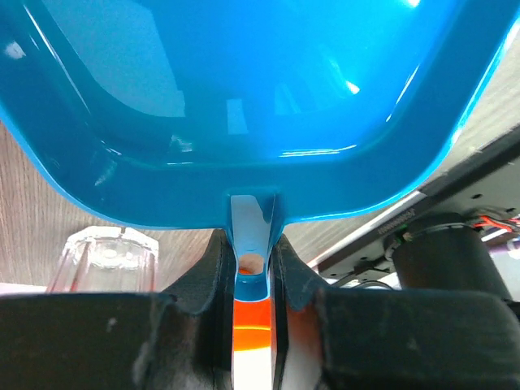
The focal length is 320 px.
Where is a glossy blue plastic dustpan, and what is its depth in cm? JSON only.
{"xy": [246, 118], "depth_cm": 11.3}
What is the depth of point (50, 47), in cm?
8.7
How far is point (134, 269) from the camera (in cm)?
21.9
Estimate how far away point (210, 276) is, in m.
0.089
